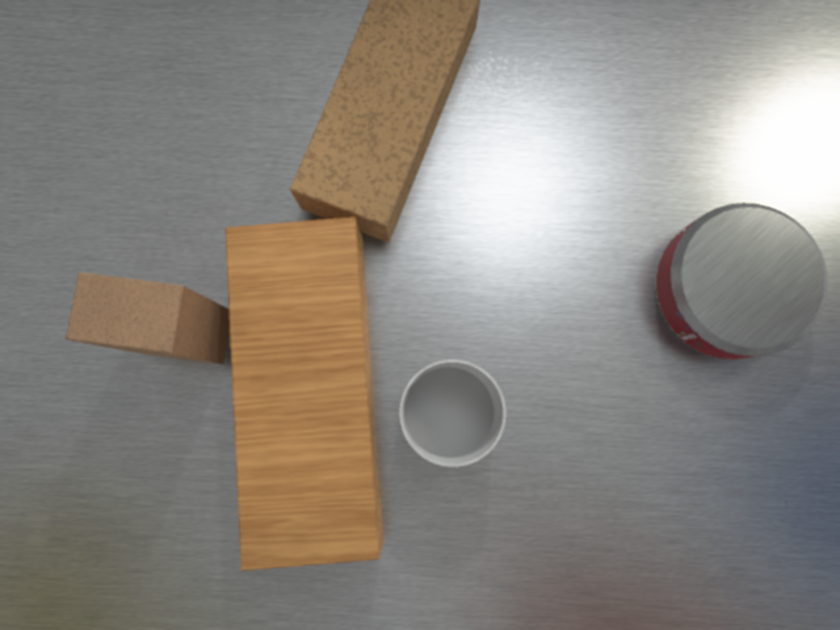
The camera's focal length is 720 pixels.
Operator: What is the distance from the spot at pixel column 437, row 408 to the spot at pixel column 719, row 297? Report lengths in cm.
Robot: 16.5 centimeters.
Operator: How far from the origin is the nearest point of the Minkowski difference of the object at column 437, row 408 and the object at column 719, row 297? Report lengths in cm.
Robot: 10.9 centimeters.
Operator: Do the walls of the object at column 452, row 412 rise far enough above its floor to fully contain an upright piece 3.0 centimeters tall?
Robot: Yes.
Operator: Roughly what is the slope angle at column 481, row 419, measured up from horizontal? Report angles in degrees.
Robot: 0°.
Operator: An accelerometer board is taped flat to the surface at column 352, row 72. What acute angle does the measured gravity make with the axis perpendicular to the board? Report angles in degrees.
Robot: 0°.
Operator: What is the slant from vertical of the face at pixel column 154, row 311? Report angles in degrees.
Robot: 90°.
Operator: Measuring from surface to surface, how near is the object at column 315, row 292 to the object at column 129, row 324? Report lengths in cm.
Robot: 1.0 centimeters.
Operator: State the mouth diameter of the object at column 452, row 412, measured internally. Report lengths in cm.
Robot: 5.1 centimeters.
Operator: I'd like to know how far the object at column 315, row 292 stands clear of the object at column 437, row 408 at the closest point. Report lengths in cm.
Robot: 1.6 centimeters.
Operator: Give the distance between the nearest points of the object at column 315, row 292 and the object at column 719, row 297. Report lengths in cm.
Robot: 16.8 centimeters.
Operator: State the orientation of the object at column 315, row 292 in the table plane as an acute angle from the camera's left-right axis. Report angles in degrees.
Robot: 85°.
